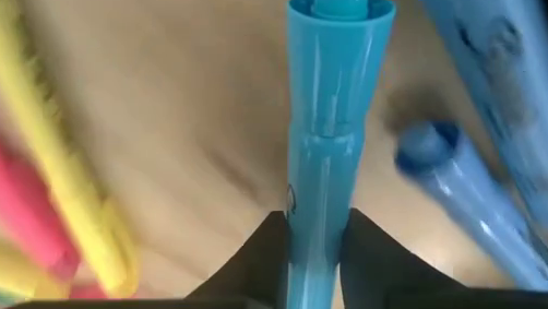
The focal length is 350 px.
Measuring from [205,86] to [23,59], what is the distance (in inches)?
1.59

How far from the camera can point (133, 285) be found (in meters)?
0.13

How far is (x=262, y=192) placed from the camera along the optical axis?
0.11m

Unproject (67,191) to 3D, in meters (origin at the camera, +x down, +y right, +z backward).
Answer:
(0.011, -0.060, -0.101)

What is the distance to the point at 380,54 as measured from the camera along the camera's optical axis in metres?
0.07

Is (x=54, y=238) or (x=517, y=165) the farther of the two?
(x=54, y=238)

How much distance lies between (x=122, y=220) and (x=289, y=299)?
0.06 meters

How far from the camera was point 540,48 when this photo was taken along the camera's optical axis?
0.224 ft

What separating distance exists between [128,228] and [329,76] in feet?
0.30

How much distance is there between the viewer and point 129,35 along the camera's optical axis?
8.1 cm

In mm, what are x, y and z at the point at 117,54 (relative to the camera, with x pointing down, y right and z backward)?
(-24, -37, -84)

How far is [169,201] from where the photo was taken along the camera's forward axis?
0.12 m

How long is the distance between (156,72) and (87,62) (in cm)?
1.6

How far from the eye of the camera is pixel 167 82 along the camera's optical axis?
0.09m

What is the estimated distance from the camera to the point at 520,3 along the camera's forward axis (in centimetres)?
6.3

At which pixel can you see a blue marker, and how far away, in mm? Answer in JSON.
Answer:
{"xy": [318, 153], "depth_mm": 80}

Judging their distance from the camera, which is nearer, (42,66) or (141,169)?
(42,66)
